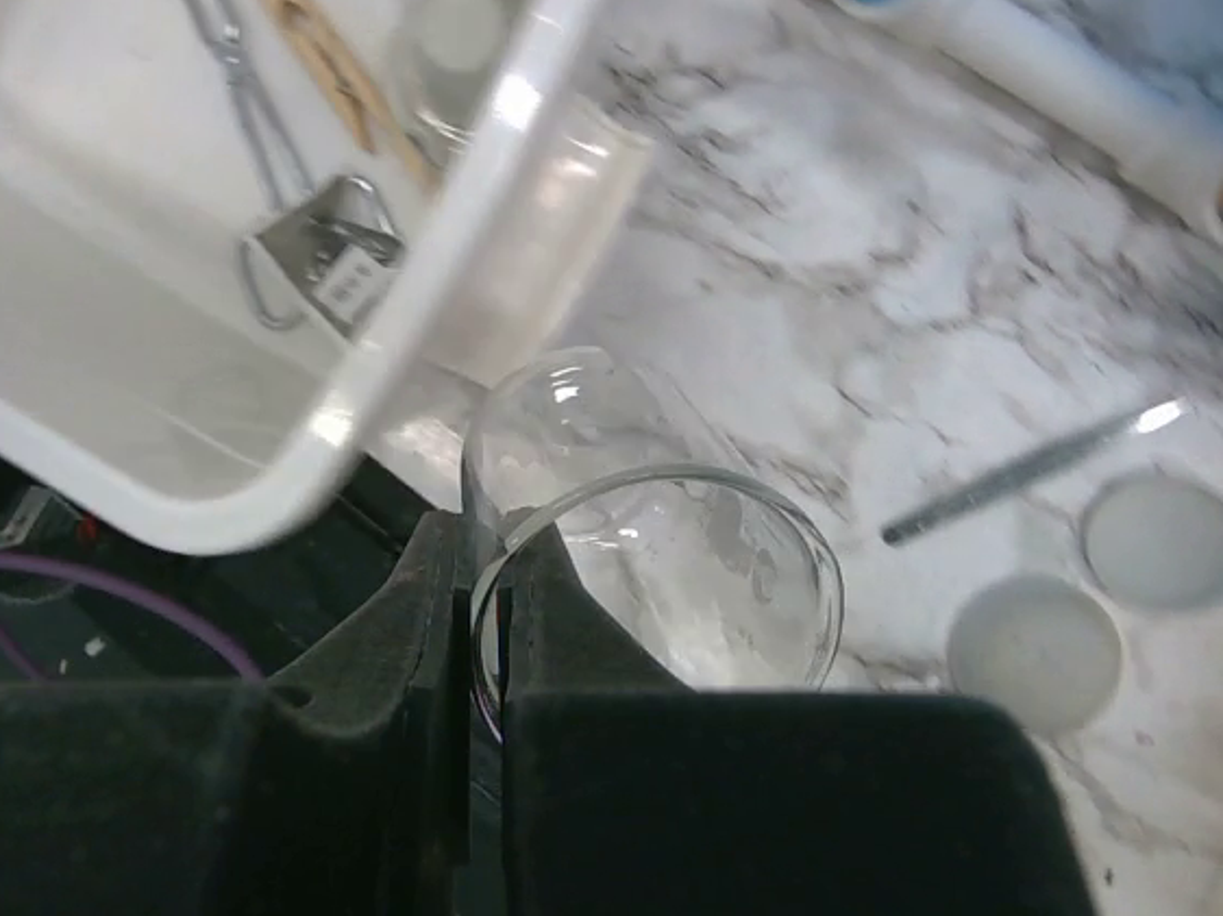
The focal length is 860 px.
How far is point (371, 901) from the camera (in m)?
0.056
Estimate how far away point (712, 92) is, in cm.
35.8
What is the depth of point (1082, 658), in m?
0.342
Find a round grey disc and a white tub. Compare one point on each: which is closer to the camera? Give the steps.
Round grey disc: pixel (1032, 645), depth ~ 34.6 cm
White tub: pixel (44, 181), depth ~ 41.4 cm
Compare the depths: 34.6 < 41.4
Closer: round grey disc
